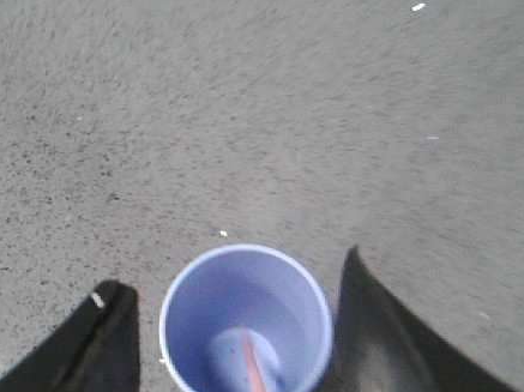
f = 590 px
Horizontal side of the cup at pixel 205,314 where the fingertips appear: right
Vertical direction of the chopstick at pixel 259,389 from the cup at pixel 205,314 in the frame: down
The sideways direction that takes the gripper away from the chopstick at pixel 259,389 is left.
